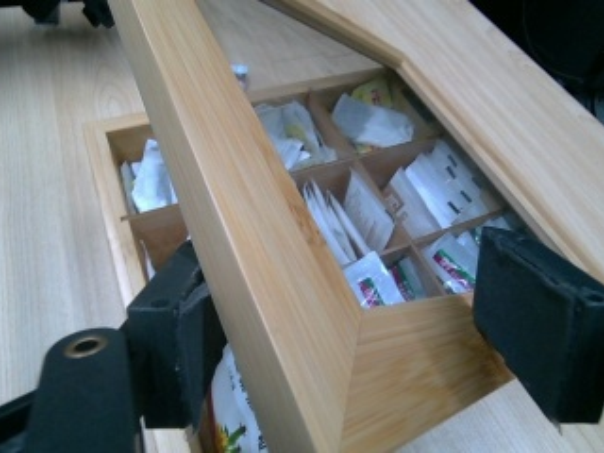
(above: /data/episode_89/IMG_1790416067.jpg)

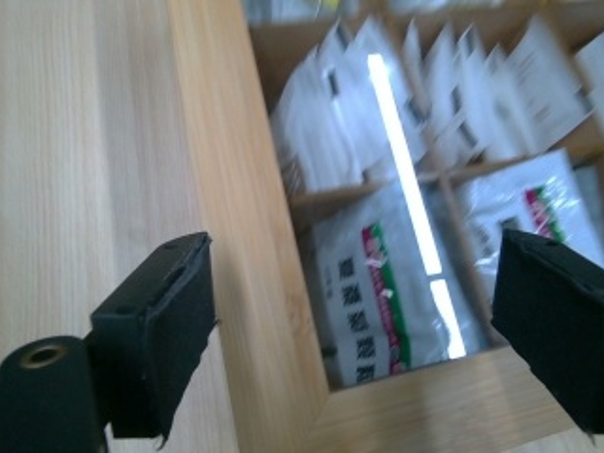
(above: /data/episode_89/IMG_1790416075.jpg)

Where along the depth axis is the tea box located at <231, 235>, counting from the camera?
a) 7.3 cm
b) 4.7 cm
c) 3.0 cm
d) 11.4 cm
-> d
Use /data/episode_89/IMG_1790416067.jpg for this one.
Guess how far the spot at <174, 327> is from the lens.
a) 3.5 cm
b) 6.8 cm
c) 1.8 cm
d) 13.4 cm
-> b
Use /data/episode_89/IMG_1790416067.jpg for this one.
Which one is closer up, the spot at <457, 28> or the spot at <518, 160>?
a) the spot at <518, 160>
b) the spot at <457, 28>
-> a
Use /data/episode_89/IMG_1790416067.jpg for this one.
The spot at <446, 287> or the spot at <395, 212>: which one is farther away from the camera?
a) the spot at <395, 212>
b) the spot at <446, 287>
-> a
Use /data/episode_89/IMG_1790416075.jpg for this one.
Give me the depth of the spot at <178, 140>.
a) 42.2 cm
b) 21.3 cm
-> b
